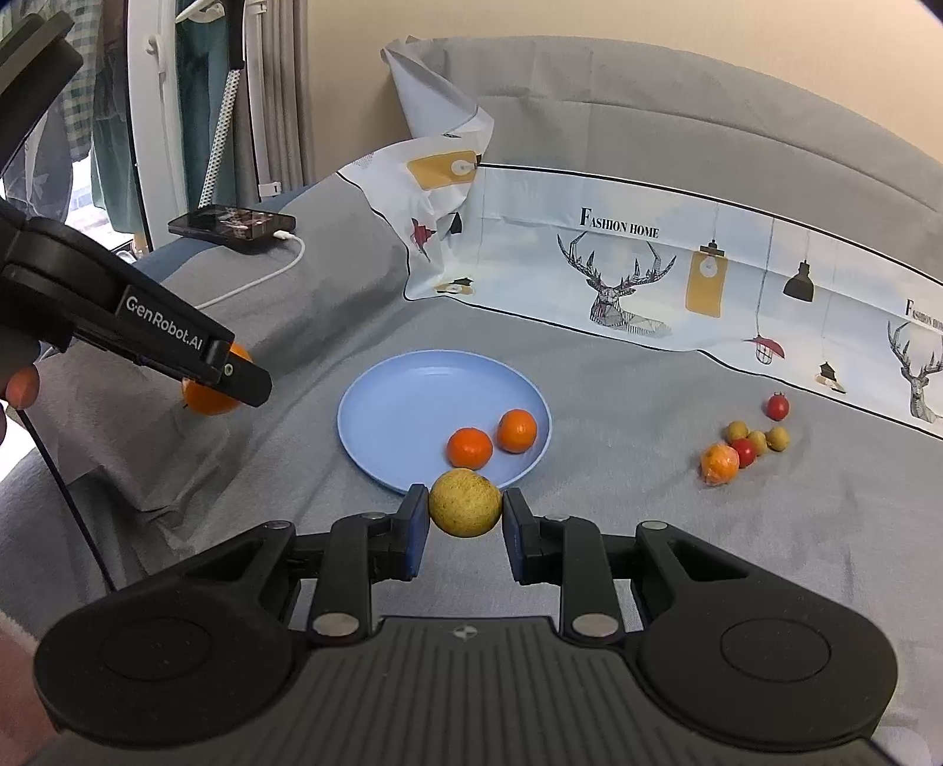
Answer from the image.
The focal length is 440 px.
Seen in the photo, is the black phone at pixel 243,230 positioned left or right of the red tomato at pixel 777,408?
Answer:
Left
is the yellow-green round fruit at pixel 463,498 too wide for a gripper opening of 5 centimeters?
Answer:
No
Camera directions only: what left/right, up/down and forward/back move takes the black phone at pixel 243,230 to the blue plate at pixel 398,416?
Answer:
Right: 16.1 centimeters, down: 18.9 centimeters, forward: 3.7 centimeters
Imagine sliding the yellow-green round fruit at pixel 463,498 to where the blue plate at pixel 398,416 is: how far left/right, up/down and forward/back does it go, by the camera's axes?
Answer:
Left: 6.6 centimeters, up: 1.1 centimeters, forward: 29.0 centimeters
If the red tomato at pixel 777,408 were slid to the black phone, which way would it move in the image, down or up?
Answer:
Up
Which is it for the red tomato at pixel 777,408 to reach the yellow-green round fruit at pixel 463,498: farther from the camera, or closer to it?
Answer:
Closer
